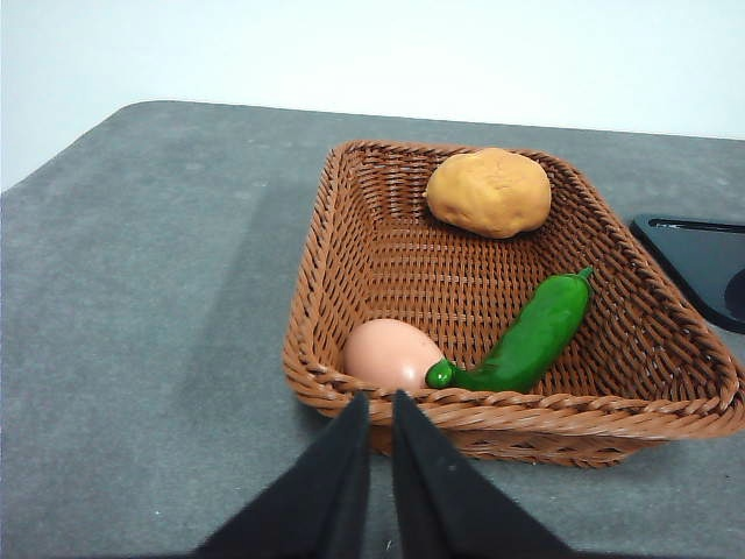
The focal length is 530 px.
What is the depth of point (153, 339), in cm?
31.0
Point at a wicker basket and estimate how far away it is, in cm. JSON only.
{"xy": [349, 256], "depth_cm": 33.4}
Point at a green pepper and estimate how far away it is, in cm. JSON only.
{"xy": [530, 332], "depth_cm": 28.1}
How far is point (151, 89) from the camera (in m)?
0.69
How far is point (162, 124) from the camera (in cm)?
62.1
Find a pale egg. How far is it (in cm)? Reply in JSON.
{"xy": [390, 354], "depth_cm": 24.2}
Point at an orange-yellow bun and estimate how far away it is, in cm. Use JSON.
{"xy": [489, 192], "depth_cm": 37.8}
